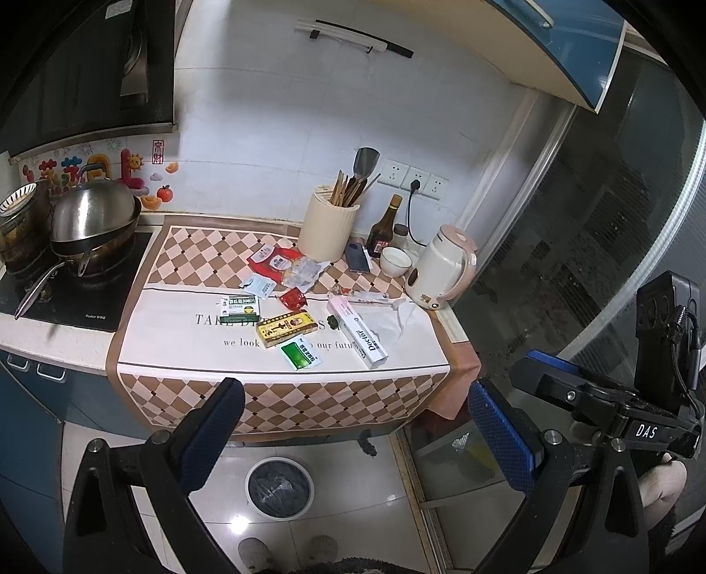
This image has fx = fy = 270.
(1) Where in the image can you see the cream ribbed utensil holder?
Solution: (327, 229)
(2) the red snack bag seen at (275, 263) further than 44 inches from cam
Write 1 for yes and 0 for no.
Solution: 0
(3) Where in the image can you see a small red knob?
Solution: small red knob not visible
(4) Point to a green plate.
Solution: no green plate visible
